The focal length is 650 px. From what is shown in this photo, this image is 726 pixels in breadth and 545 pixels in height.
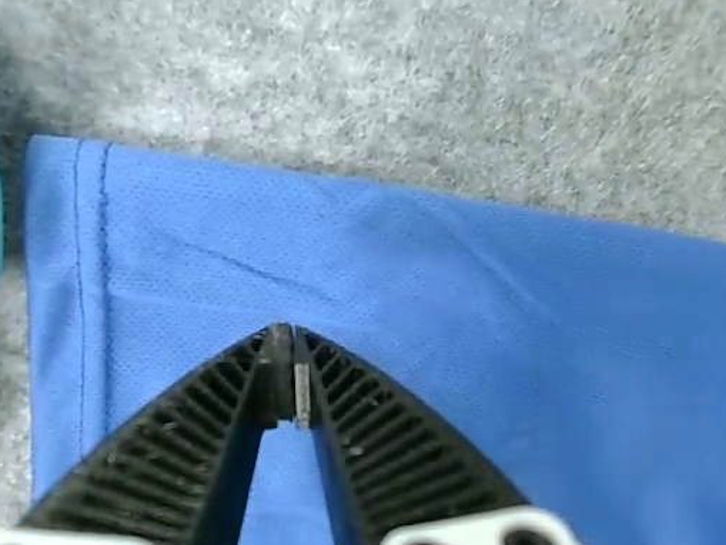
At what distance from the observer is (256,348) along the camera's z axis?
12.3cm

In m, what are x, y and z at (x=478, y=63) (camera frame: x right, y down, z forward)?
(0.026, -0.047, 0.147)

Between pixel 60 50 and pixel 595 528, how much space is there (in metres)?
0.176

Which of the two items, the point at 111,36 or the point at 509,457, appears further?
the point at 509,457

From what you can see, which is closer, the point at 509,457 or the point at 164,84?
the point at 164,84

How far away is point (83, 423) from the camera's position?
16.7 cm

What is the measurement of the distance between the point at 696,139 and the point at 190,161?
117 mm

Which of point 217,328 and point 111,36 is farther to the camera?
point 217,328

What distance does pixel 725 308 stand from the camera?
16.8 cm

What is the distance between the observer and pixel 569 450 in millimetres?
173

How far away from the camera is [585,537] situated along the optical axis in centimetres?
17.8

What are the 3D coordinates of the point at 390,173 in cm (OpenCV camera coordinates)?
(0.7, -2.4, 15.5)

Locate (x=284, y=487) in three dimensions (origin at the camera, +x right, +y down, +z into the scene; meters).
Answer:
(-0.021, 0.057, 0.175)

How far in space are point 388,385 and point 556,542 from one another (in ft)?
0.121

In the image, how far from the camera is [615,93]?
15.2 cm

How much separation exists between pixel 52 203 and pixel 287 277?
58 millimetres

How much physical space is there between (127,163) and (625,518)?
154 millimetres

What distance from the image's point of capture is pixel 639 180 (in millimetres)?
160

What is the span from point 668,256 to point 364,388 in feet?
0.309

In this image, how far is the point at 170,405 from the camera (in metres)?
0.102

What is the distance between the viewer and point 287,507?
0.586 feet
